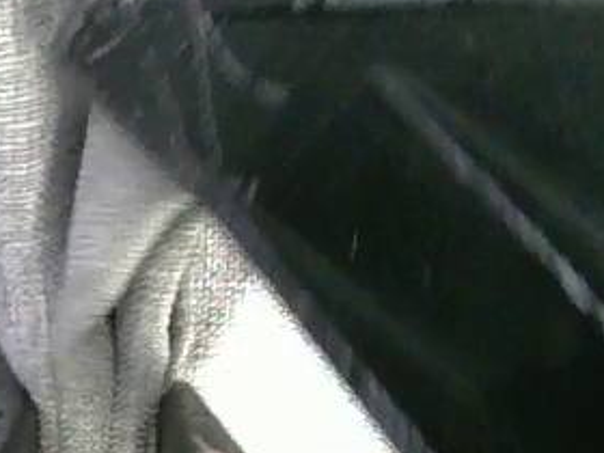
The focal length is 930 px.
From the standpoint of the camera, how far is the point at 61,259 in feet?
0.397

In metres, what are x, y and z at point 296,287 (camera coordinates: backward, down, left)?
(-0.097, 0.006, 0.001)

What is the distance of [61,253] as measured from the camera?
0.121 meters

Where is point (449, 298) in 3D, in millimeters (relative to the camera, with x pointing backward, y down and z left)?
(-92, 7, -13)

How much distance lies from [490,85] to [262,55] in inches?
0.82

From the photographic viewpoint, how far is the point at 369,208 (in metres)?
0.092

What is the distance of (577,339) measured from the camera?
0.288ft

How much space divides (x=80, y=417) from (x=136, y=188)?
0.139ft

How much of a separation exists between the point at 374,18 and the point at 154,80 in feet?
0.079

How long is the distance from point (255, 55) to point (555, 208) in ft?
0.098

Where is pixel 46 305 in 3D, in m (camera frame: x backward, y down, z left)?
(-0.125, 0.011, 0.035)

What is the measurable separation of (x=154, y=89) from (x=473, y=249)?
0.035m

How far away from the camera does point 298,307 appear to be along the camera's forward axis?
0.097 meters

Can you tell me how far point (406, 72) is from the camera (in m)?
0.085

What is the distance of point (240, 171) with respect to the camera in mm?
96

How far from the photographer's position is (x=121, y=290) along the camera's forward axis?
0.125 m

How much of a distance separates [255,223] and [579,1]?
37 millimetres

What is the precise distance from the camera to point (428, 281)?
92mm
